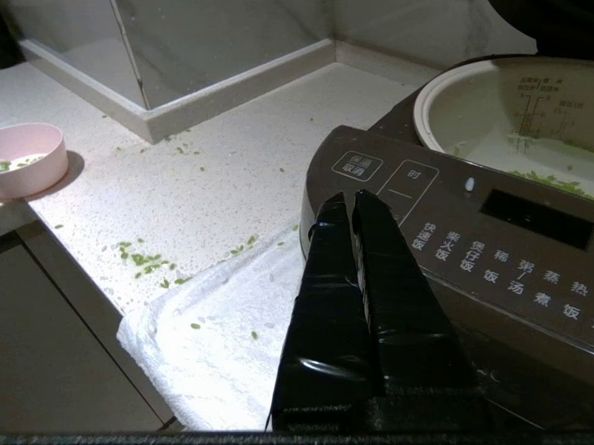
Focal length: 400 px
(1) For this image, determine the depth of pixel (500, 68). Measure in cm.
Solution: 33.7 centimetres
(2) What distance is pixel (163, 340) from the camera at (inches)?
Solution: 13.7 inches
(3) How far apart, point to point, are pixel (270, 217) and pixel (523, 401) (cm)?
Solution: 34.9 centimetres
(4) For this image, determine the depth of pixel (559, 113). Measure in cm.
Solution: 35.9 centimetres
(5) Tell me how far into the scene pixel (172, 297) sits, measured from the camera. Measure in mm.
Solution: 379 millimetres
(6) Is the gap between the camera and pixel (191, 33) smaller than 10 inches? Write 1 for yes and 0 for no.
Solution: 0
